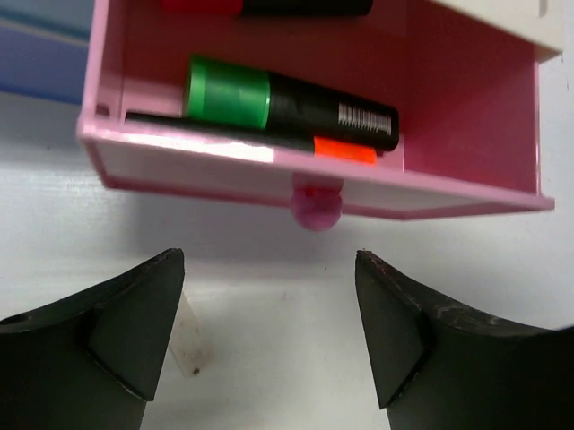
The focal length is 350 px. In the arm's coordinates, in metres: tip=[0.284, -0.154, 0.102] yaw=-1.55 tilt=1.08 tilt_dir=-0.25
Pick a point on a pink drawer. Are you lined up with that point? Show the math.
Pink drawer: at (459, 78)
Where the gripper would land if it went straight down: (211, 259)
Error right in the image ≈ 0.081 m
Error up in the image ≈ 0.082 m
Image right, in the arm's axes = (cos(yaw), sin(yaw)) = (cos(-1.55), sin(-1.55)) = (0.021, -1.000)
Image up, in the arm's axes = (-sin(yaw), cos(yaw)) = (1.000, 0.021)
Move = error right * image right + error up * image up = 0.081 * (0.021, -1.000) + 0.082 * (1.000, 0.021) = (0.084, -0.079) m
Target = tip + move = (0.284, -0.154) + (0.084, -0.079) = (0.368, -0.233) m
Length of the move = sqrt(0.084^2 + (-0.079)^2) = 0.115 m
Lined up (within 0.02 m)? 0.115 >= 0.02, so no
